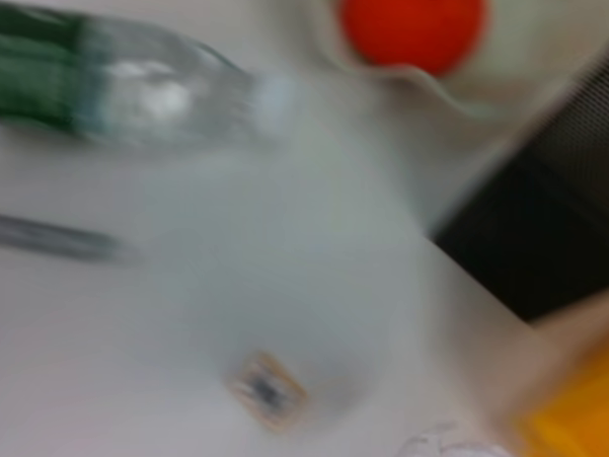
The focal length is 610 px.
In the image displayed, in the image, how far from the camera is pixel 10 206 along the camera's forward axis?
309 millimetres

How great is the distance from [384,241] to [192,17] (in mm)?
171

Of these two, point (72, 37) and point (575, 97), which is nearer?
point (575, 97)

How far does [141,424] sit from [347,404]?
94 millimetres

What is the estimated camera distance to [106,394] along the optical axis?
0.282 metres

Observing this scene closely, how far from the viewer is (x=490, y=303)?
31.4cm

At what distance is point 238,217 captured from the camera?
31.8 centimetres

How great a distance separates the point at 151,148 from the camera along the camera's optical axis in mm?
327

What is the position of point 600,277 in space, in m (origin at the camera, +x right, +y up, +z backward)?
(0.116, -0.019, -0.241)

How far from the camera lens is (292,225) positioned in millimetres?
319

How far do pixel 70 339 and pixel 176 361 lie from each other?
0.164ft

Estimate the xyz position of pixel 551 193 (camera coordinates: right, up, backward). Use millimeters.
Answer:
(91, 13, -225)

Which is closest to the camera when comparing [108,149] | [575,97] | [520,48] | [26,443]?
[575,97]

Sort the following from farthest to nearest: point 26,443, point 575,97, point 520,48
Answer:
point 520,48 → point 26,443 → point 575,97

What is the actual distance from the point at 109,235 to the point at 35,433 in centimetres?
9.5

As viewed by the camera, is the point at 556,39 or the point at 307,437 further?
the point at 556,39

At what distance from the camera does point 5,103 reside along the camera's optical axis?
11.13 inches

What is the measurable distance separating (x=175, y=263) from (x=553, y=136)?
18.2 cm

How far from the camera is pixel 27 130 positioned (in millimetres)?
324

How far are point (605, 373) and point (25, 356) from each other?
24.7cm

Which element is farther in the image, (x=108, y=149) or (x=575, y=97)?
(x=108, y=149)

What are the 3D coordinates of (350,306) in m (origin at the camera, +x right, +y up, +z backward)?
(0.023, -0.039, -0.307)

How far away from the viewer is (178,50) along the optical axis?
29.1cm
